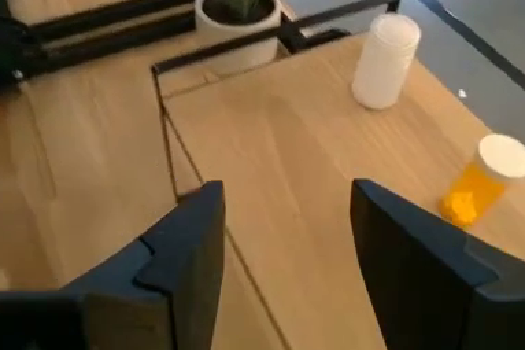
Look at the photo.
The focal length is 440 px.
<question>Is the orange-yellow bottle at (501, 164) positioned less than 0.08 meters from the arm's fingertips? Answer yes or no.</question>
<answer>No</answer>
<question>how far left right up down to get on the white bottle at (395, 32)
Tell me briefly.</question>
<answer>0.079 meters to the right and 0.011 meters up.</answer>
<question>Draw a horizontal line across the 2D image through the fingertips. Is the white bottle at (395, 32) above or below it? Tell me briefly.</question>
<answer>In the 2D image, the white bottle at (395, 32) is above the fingertips.</answer>
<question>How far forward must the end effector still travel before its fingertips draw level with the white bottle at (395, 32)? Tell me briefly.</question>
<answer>Around 0.186 meters to go.</answer>
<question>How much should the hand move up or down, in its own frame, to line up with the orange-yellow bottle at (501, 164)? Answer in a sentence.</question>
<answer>It's 0.040 meters down in the gripper's frame.</answer>
